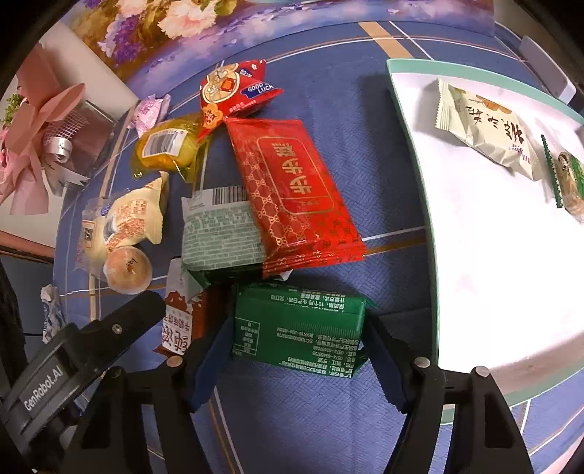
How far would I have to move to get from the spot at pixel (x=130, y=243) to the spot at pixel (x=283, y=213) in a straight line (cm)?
16.2
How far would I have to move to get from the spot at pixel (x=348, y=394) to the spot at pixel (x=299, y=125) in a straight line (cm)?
18.9
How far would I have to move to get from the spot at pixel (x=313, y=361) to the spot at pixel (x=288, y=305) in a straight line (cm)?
3.0
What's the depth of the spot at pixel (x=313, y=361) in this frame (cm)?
9.9
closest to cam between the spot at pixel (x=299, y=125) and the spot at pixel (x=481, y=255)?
spot at pixel (x=481, y=255)
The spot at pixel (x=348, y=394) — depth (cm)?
11.5
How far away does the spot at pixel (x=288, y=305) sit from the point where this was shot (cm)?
10.4
